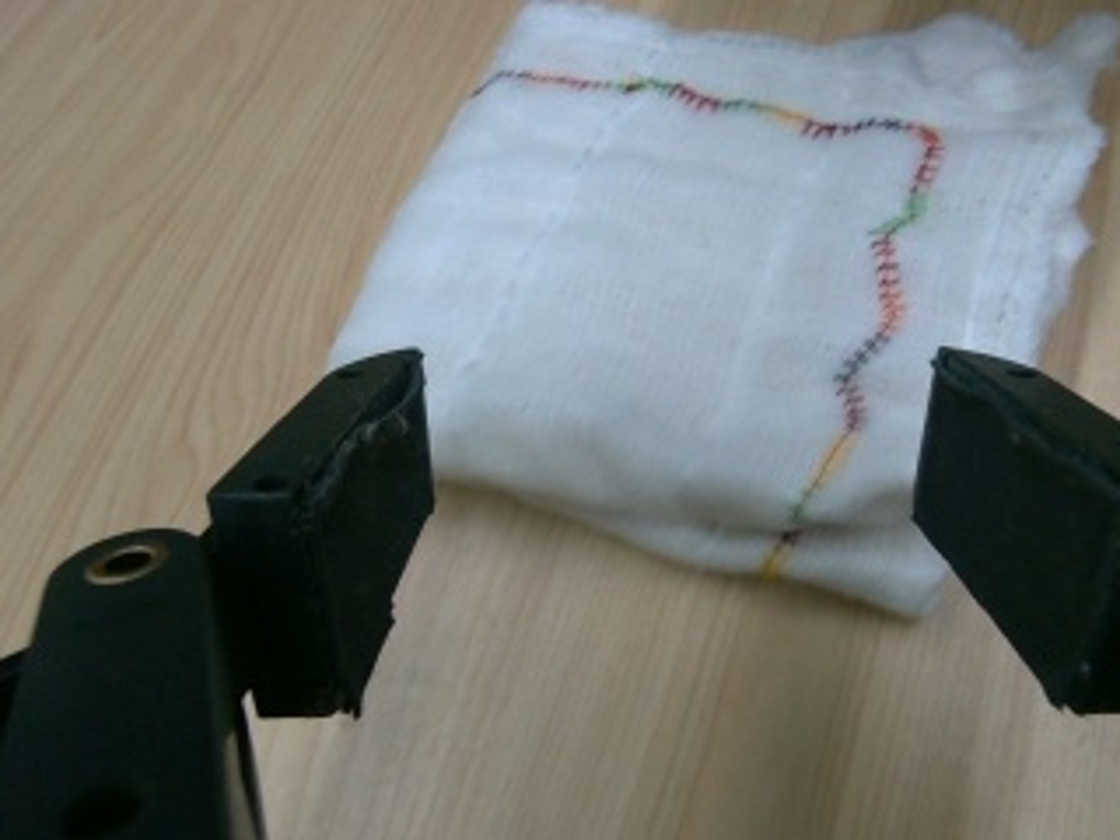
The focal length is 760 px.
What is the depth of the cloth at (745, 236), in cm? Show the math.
Real size ≈ 13.7 cm
Edge pixels: (448, 131), (1038, 341)
Apparent size = sqrt((1038 - 448)^2 + (341 - 131)^2) = 626 px
Distance = focal length * real size / apparent size = 760 * 13.7 / 626 = 16.6 cm
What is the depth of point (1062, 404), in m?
0.083
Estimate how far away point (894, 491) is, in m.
0.132
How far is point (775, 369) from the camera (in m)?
0.141
